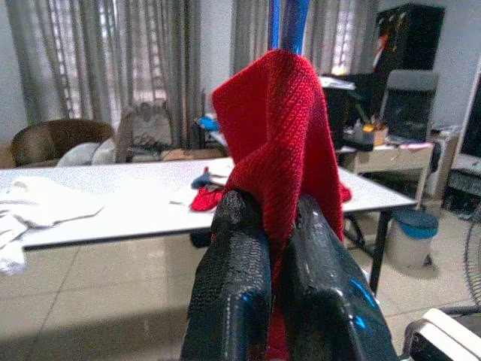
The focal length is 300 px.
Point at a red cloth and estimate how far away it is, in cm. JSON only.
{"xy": [271, 110], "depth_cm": 6.8}
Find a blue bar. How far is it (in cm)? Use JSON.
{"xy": [294, 33], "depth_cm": 7.0}
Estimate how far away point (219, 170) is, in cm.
107.4
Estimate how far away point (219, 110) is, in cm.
10.9
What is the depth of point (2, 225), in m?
0.697
